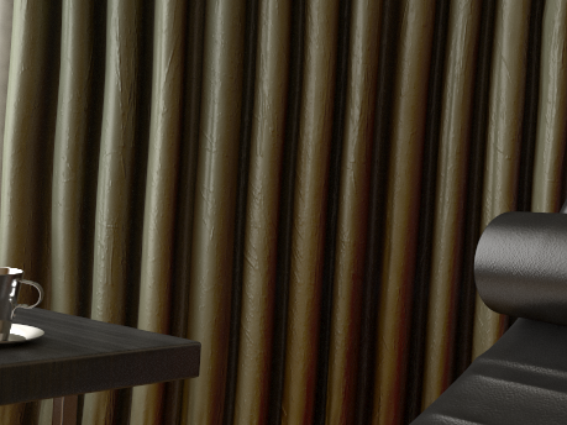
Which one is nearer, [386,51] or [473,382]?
[473,382]

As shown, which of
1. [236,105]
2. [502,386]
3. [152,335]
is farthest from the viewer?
[236,105]

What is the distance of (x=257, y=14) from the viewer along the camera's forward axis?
7.06 feet

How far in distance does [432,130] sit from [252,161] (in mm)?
388

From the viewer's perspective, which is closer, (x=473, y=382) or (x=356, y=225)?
(x=473, y=382)

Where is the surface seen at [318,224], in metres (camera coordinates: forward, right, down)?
(2.14, 0.07, 0.02)

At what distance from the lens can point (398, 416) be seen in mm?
2203

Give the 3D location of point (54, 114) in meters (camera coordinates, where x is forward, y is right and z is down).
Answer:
(2.25, -0.46, -0.20)

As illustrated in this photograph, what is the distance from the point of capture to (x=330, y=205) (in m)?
2.22

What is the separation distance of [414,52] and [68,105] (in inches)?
27.0

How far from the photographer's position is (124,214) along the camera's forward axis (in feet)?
7.05

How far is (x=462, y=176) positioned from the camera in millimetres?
2162

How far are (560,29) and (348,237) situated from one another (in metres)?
0.58

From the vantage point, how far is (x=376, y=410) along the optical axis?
2206 millimetres

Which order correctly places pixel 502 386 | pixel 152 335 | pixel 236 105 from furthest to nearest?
pixel 236 105 → pixel 152 335 → pixel 502 386

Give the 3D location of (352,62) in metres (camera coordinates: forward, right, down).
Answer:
(2.14, 0.14, -0.30)

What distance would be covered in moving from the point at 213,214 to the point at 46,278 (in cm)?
40

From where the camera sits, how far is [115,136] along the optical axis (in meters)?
2.14

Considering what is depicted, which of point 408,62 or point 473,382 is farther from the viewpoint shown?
point 408,62

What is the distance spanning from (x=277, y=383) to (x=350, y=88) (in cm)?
61

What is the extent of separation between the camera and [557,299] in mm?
1231

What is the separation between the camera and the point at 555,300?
1.23m

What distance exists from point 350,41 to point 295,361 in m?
0.64
